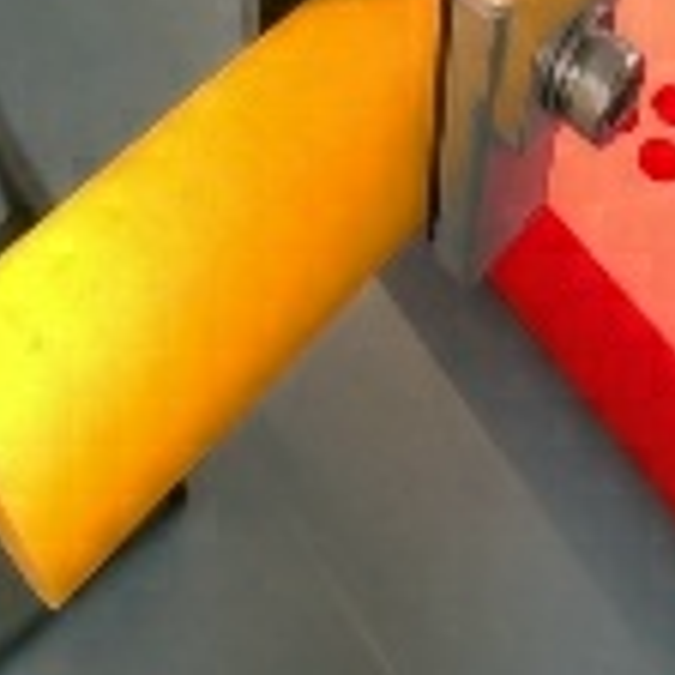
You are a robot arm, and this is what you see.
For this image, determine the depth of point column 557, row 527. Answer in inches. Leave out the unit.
11.6

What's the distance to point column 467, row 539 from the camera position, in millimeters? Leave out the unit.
295

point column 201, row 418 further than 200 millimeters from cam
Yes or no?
No.

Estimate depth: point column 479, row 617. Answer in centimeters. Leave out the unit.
28.4

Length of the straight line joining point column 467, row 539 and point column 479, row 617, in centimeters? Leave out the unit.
2.0

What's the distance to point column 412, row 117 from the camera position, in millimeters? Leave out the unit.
141

